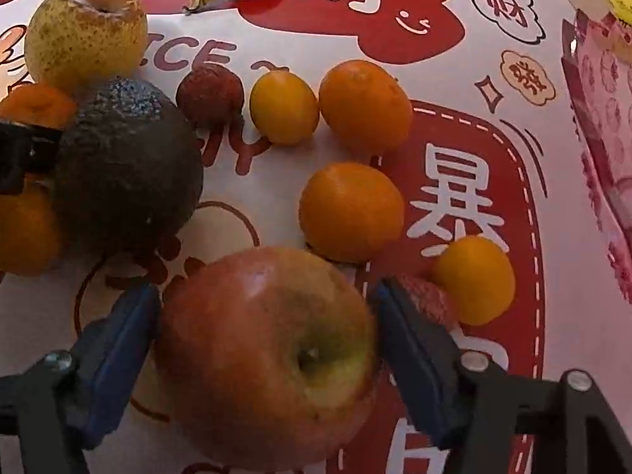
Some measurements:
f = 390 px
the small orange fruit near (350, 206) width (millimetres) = 39
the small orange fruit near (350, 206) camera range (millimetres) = 134
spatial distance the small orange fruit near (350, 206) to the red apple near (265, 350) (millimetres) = 65
